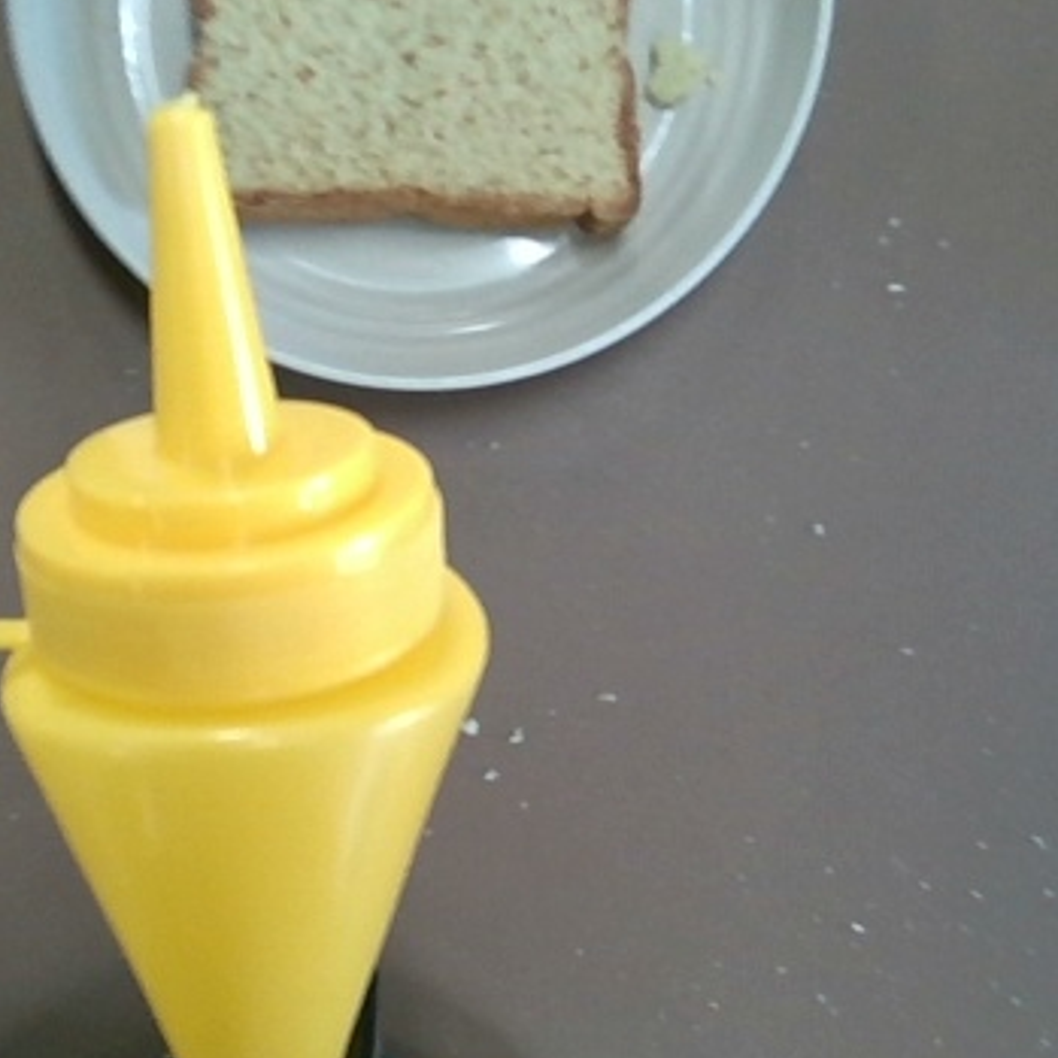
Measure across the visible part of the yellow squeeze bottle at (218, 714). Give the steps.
Real size ≈ 4.0 cm
Edges: (12, 657), (439, 776)
Size in the image = √((439 - 12)² + (776 - 657)²) = 443 px
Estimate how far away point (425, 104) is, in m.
0.285
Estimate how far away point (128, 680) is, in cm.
9.7
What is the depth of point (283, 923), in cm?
10.4
